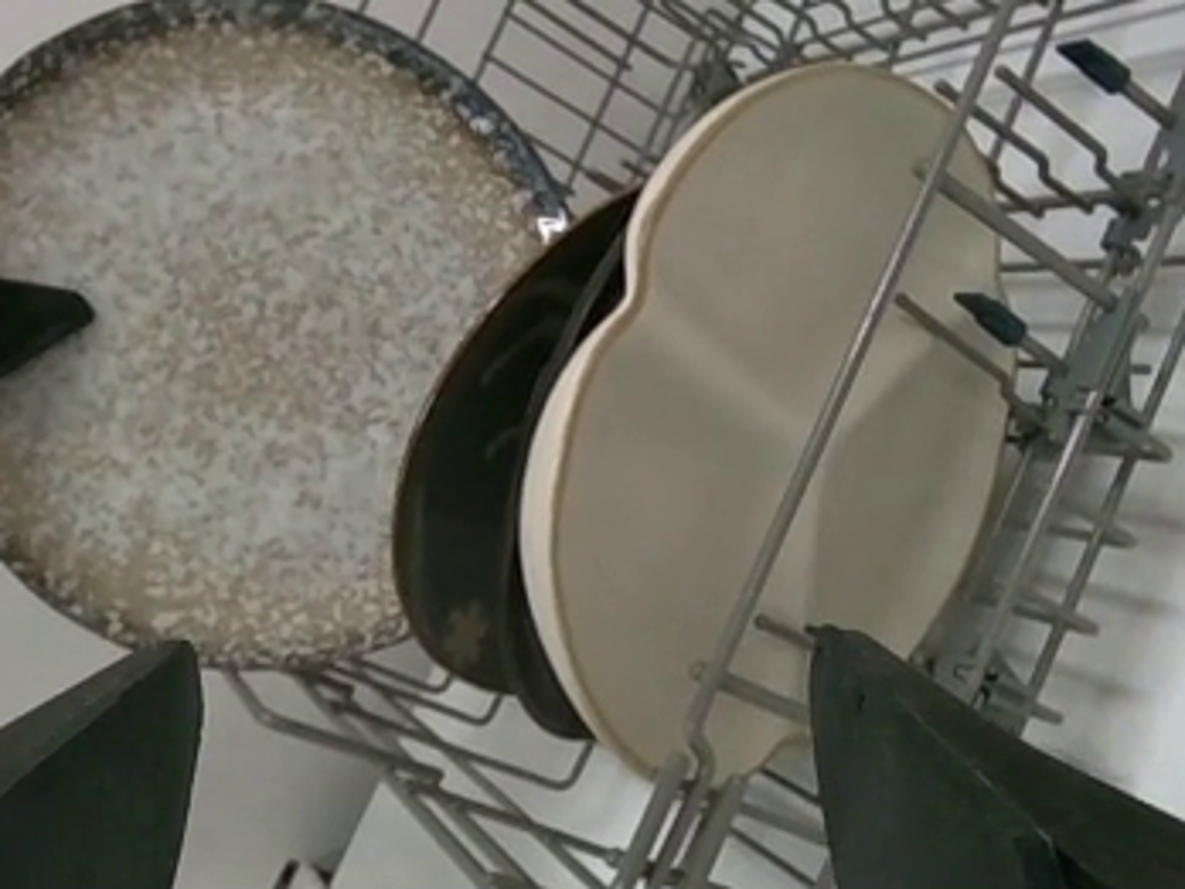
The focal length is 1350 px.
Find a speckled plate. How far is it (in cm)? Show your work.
Position in the image: (223, 359)
Edge pixels: (82, 626), (316, 1)
Span in the image = √((316 − 82)² + (626 − 1)²) = 667 px
Actual span ≈ 26.7 cm
Distance = focal length × actual span ÷ span in the image = 1350 × 26.7 ÷ 667 = 54.0 cm
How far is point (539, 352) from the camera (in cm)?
41.5
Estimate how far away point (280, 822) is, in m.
0.927
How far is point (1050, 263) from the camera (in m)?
0.372
